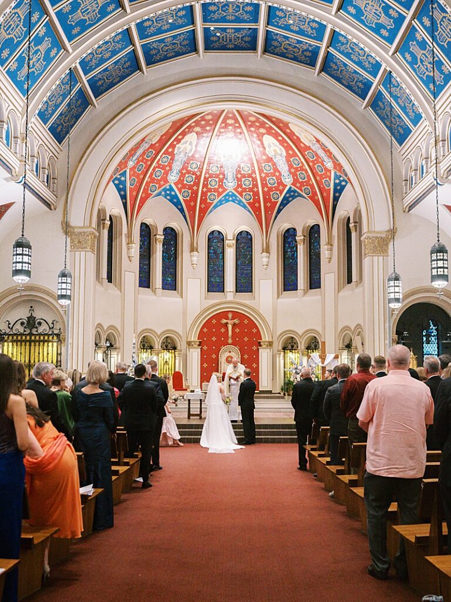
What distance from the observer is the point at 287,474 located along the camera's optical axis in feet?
31.8

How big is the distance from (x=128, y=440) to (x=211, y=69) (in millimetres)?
12383

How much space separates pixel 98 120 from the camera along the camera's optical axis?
17453 mm

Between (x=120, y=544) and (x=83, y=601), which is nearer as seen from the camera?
(x=83, y=601)

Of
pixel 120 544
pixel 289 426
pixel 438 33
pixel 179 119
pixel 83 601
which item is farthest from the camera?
pixel 179 119

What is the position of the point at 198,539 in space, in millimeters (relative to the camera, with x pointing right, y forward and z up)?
(-254, 5766, -2262)

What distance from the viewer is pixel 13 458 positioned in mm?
3488

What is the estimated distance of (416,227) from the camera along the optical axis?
55.3 feet

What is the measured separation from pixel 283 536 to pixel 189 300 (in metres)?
19.2

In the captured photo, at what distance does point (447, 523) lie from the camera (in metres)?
3.96

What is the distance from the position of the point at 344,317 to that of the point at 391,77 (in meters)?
9.06

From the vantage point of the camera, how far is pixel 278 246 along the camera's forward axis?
983 inches

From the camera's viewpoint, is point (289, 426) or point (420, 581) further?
point (289, 426)

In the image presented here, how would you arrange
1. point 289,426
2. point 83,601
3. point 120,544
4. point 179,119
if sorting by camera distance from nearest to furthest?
point 83,601
point 120,544
point 289,426
point 179,119

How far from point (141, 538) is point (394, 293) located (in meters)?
10.3

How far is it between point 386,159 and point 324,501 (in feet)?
39.8

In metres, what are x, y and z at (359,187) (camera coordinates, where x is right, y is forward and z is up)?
(3.82, 17.30, 3.24)

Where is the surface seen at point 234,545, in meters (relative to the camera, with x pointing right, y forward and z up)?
(0.08, 5.53, -2.23)

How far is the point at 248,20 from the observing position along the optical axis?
51.6 feet

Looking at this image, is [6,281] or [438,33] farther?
[6,281]

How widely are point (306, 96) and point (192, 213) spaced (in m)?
8.45

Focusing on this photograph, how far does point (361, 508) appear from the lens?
6.17m

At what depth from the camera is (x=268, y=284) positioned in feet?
81.9
